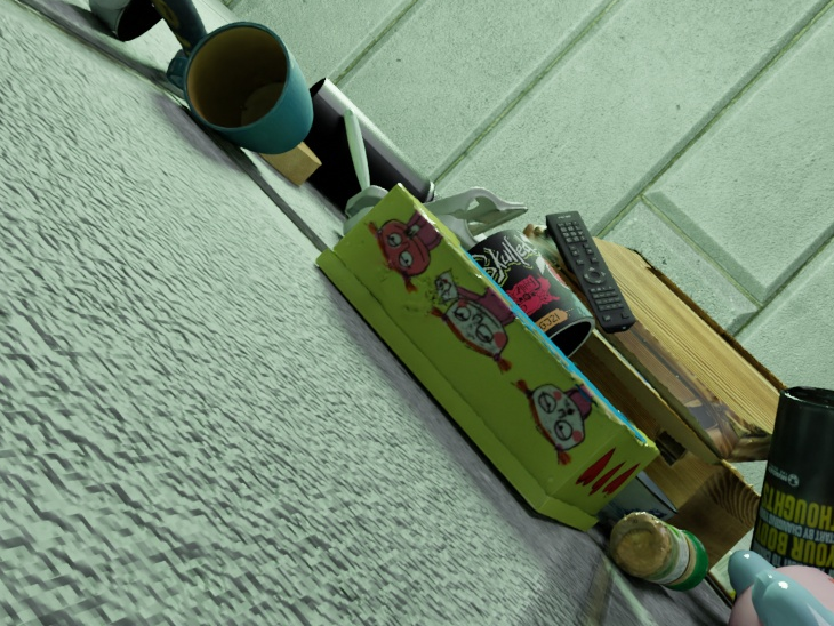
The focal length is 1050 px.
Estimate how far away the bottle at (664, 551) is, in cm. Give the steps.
Edges: (610, 531), (705, 576)
Actual size: about 7.0 cm
Size in the image = sqrt((705 - 610)^2 + (576 - 531)^2) = 105 px
Depth = focal length * actual size / size in the image = 1050 * 7.0 / 105 = 70.0 cm
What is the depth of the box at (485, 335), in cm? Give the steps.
Edges: (352, 226), (615, 497)
Actual size: about 24.1 cm
Size in the image = sqrt((615 - 352)^2 + (497 - 226)^2) = 378 px
Depth = focal length * actual size / size in the image = 1050 * 24.1 / 378 = 66.9 cm
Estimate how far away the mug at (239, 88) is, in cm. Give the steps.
Edges: (252, 22), (252, 151)
Actual size: about 10.0 cm
Size in the image = 151 - 22 = 129 px
Depth = focal length * actual size / size in the image = 1050 * 10.0 / 129 = 81.4 cm
